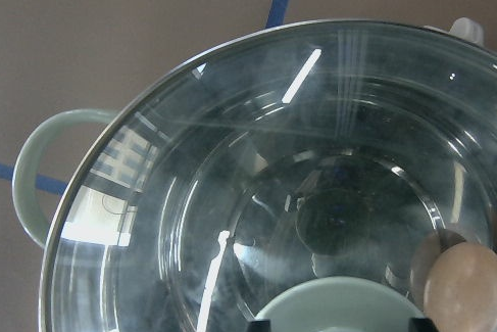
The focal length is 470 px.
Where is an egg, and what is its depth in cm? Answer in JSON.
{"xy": [465, 293], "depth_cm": 23.8}
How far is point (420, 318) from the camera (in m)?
0.152
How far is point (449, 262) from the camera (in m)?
0.238
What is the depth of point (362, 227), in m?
0.258
